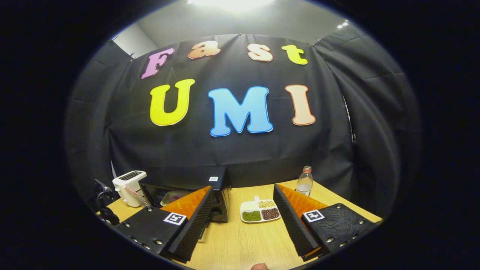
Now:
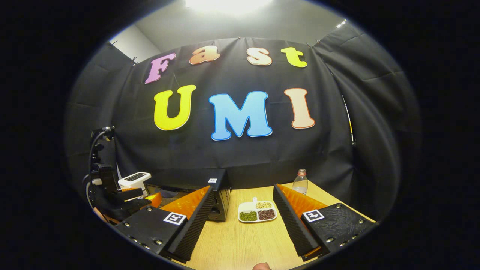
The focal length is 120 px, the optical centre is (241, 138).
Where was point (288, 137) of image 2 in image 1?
[289, 133]
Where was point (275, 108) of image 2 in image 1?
[276, 104]
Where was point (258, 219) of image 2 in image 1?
[262, 219]
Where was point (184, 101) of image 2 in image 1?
[182, 95]
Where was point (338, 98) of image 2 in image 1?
[337, 96]
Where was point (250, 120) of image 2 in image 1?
[250, 116]
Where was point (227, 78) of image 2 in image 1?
[227, 73]
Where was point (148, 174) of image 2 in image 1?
[144, 173]
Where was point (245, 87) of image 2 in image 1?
[246, 82]
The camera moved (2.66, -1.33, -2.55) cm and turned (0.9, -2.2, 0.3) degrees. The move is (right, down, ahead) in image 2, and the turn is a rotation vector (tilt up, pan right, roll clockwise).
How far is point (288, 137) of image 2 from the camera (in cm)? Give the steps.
Match in image 1: (289, 133)
Lens distortion: small
Corrected for the turn = (289, 133) rotated by (-0.9, 2.2, -0.3) degrees = (294, 135)
Disparity in x = 294 - 288 = 6 px, too small to triangulate
Estimated depth ~ 67.7 cm
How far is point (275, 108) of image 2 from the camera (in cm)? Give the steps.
Match in image 1: (276, 104)
Lens distortion: too large to triangulate
Estimated depth ~ 67.6 cm
